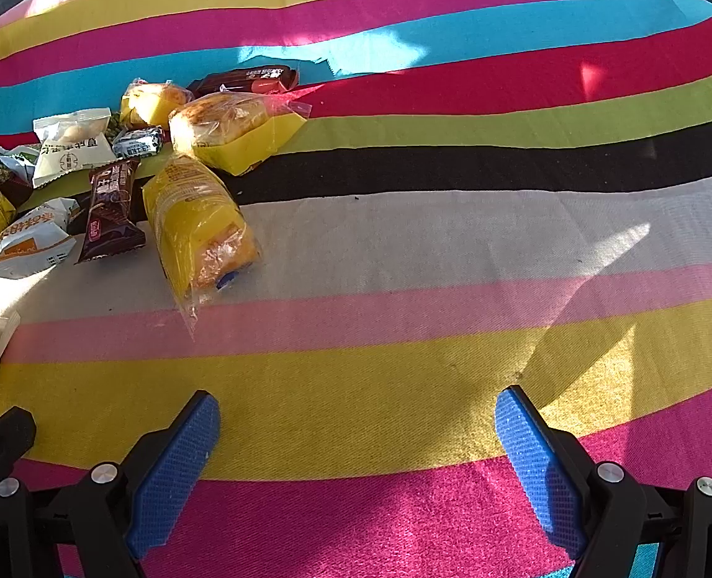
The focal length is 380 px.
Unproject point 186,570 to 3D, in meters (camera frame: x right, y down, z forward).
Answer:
(-0.051, 0.084, 0.083)

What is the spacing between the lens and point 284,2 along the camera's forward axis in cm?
26.9

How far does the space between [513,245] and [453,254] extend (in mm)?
30

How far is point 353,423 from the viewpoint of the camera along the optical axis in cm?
11.4

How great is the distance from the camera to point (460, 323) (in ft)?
0.445

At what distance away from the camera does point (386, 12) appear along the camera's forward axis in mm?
277

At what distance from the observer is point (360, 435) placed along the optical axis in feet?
0.366

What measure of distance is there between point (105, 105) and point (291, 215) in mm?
256

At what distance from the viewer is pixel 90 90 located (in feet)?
0.841

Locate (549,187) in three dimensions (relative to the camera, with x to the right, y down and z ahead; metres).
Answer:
(0.107, -0.057, 0.188)

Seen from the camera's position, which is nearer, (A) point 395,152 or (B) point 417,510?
(B) point 417,510

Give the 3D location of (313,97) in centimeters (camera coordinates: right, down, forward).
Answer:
(-3.2, -14.3, 25.8)

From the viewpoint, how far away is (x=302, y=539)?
0.092 meters

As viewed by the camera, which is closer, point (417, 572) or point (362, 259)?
point (417, 572)

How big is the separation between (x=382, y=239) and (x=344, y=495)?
0.342 ft

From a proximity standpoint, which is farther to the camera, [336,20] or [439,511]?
[336,20]

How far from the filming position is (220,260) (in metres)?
0.132

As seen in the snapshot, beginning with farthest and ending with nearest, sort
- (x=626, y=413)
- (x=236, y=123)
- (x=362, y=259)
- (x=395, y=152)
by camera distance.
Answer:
(x=395, y=152), (x=236, y=123), (x=362, y=259), (x=626, y=413)

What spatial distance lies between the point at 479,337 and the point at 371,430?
0.051 metres

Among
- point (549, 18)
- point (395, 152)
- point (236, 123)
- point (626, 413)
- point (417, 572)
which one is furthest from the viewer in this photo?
point (549, 18)

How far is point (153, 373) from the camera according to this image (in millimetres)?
125

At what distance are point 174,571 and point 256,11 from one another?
1.271 feet

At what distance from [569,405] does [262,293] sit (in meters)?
0.122
